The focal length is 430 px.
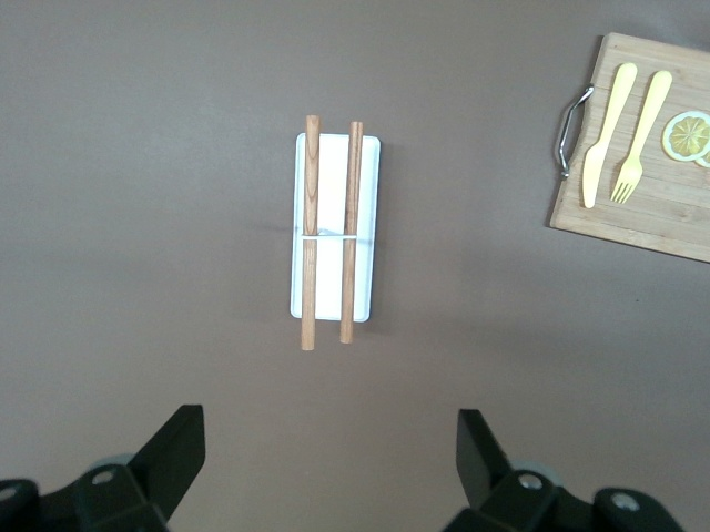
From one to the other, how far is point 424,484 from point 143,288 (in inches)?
19.06

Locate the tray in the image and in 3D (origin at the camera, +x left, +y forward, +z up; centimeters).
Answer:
(371,222), at (-1.6, 55.4, 6.2)

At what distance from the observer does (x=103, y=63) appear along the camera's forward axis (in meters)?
0.539

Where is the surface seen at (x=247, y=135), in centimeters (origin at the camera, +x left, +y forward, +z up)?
(14.2, 55.1, 17.3)

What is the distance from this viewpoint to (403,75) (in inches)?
21.11

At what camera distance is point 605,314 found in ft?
1.894

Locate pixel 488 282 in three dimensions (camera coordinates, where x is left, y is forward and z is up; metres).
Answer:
(-0.174, 0.574, -0.015)

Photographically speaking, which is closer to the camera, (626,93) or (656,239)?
(626,93)

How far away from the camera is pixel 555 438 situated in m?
0.606

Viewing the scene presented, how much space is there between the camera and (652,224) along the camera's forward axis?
21.48 inches

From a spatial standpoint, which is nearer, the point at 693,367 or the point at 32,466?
the point at 693,367

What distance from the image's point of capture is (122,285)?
22.96 inches

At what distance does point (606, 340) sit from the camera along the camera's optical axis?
1.913 feet

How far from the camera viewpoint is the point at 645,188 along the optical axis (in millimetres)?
536

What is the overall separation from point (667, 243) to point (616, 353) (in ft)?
0.522

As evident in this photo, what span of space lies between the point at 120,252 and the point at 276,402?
0.297 metres

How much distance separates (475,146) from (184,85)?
37.8cm
